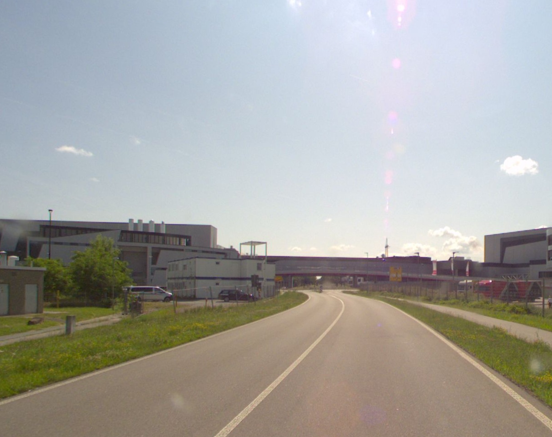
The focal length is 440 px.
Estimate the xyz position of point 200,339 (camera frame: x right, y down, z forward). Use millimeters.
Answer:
(-2152, 3610, 13861)

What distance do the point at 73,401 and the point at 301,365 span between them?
375 cm

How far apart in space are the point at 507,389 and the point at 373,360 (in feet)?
10.9

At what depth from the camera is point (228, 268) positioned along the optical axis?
64.6 metres

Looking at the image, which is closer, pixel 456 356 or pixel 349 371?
pixel 349 371

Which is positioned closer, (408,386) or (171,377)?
(408,386)

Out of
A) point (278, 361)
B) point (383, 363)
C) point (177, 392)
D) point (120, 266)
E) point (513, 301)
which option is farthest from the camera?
point (120, 266)

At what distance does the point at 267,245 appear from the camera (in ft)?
229

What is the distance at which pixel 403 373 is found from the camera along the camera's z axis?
7.10 m

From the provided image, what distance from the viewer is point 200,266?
207ft

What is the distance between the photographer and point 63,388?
301 inches

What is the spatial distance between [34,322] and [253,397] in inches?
1072

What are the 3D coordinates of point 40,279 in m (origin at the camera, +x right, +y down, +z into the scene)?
(-16.62, 4.74, 37.27)

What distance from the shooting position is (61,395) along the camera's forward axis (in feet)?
23.3

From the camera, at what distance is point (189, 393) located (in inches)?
263

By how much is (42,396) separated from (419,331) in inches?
402

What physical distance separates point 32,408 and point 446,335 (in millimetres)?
9895

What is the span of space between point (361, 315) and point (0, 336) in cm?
1792

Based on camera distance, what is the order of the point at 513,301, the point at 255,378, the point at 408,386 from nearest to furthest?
the point at 408,386 → the point at 255,378 → the point at 513,301

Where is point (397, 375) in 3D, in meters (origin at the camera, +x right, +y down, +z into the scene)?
(2.06, 2.61, 7.07)

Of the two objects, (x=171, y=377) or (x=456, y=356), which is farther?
(x=456, y=356)

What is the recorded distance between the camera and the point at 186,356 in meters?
10.5

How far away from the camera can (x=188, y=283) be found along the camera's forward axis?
66273mm
